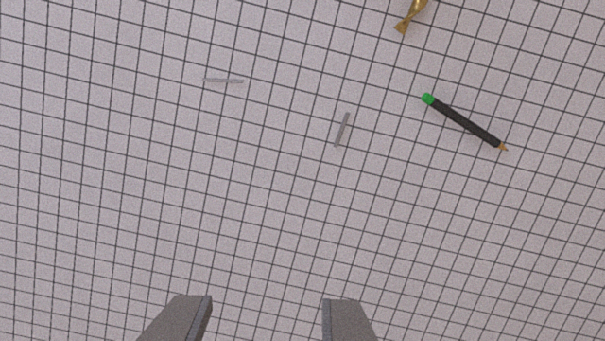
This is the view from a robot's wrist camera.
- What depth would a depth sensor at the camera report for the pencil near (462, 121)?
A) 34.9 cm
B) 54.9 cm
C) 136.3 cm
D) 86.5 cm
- A)
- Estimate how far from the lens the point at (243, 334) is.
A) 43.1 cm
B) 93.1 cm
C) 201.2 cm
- A)
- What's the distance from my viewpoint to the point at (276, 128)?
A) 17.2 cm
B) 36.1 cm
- B)
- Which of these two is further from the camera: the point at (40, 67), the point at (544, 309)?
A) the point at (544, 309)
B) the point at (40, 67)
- A)
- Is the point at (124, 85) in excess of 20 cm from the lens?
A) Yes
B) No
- A)
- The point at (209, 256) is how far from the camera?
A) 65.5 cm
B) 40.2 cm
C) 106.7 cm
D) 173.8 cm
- B)
